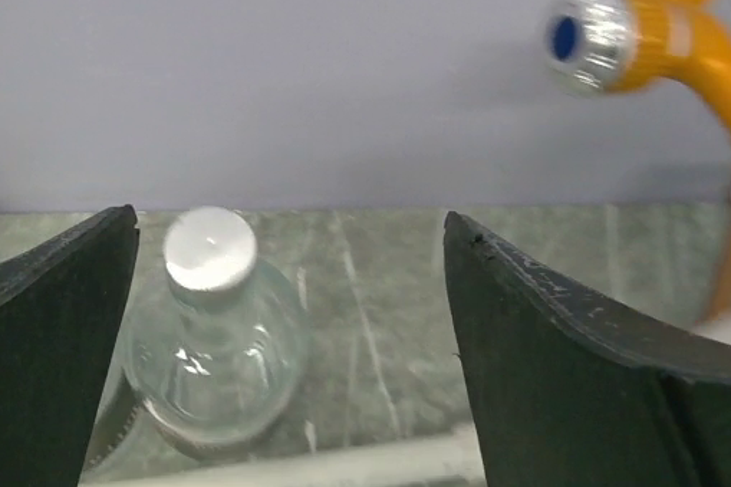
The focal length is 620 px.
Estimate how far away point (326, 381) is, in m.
0.430
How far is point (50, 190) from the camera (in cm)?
45.8
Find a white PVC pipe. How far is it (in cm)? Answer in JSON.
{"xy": [424, 460], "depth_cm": 38.5}
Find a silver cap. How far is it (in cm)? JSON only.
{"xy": [592, 32], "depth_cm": 19.6}
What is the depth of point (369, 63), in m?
0.379
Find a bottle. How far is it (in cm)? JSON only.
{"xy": [216, 323], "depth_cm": 24.0}
